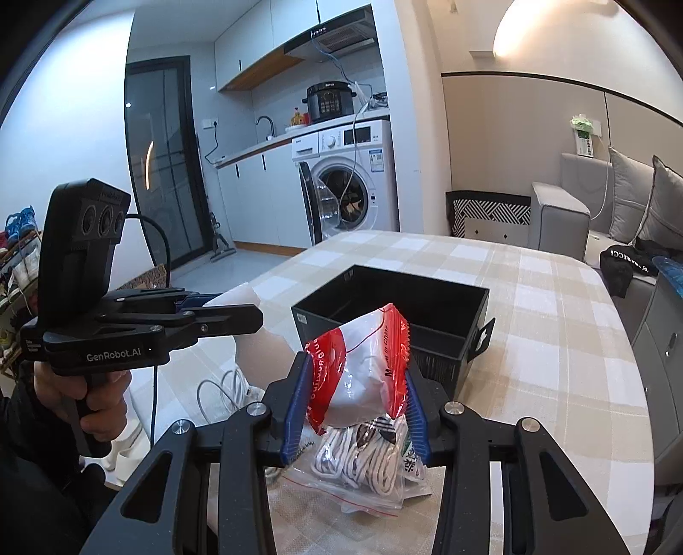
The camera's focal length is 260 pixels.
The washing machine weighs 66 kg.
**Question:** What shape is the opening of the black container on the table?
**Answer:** The opening of the black container is rectangular.

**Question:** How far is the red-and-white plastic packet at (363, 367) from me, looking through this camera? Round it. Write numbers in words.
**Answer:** eleven centimetres

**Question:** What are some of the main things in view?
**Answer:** Grippers, a packet, cables, a black box, a table, a washing machine, a sofa and cushions

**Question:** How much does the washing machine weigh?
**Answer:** The washing machine weighs 66 kg.

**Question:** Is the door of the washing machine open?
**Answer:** Yes, it's open.

